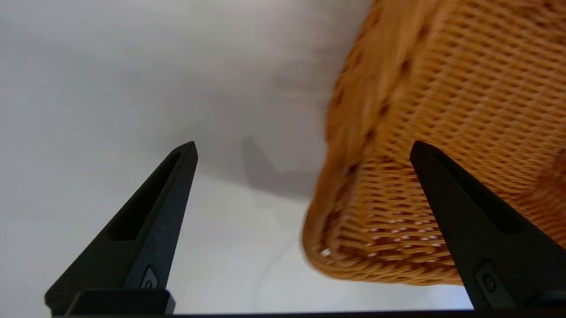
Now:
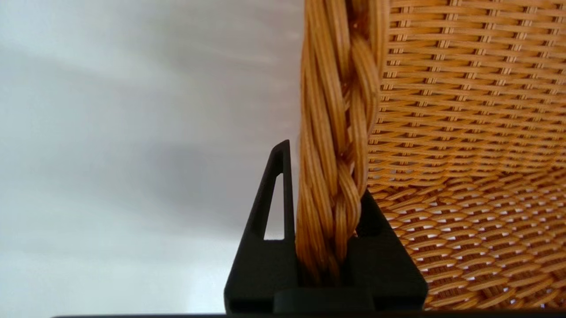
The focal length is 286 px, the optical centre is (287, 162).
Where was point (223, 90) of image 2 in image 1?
[277, 46]
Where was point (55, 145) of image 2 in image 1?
[134, 77]
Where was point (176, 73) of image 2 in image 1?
[243, 26]
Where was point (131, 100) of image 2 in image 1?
[204, 44]
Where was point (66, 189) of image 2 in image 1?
[134, 119]
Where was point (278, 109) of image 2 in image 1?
[318, 68]
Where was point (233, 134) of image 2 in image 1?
[279, 86]
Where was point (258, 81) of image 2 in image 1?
[306, 42]
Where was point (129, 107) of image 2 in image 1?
[200, 51]
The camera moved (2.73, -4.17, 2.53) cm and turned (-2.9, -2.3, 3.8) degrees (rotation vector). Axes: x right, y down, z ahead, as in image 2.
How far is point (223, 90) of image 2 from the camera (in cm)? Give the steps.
In image 1: (277, 46)
Lens distortion: small
With the camera's turn undone = (277, 46) rotated by (2.9, 2.3, -3.8) degrees = (280, 29)
Disparity in y = 29 − 90 = -61 px
Pixels from centre = 29 − 162 = -133 px
Depth = (focal length × move down − pixels from centre × move ahead) / disparity = (286 × (-4.17) − (-133) × 2.53) / (-61) = (-1192.62 − (-336.49)) / (-61) = -856.13 / (-61) = 14.0 cm
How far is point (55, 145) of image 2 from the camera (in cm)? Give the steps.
In image 1: (134, 77)
Lens distortion: small
With the camera's turn undone = (134, 77) rotated by (2.9, 2.3, -3.8) degrees = (141, 73)
Disparity in x = 141 − 55 = 86 px
Pixels from centre = 141 − 287 = -146 px
Depth = (focal length × move right − pixels from centre × move ahead) / disparity = (286 × 2.73 − (-146) × 2.53) / 86 = (780.78 − (-369.38)) / 86 = 1150.16 / 86 = 13.4 cm
